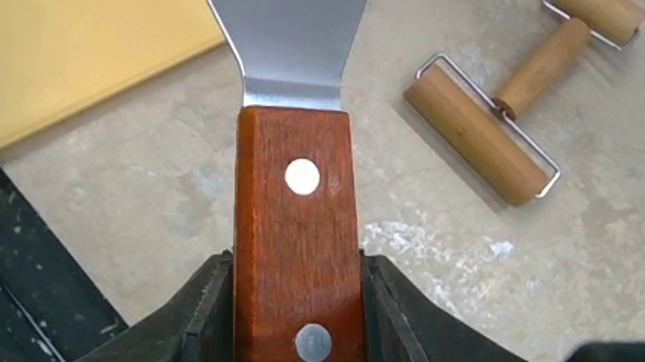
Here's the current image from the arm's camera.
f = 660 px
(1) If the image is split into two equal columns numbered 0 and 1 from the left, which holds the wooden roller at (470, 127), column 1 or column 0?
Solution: column 1
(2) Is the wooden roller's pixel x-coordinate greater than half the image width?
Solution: yes
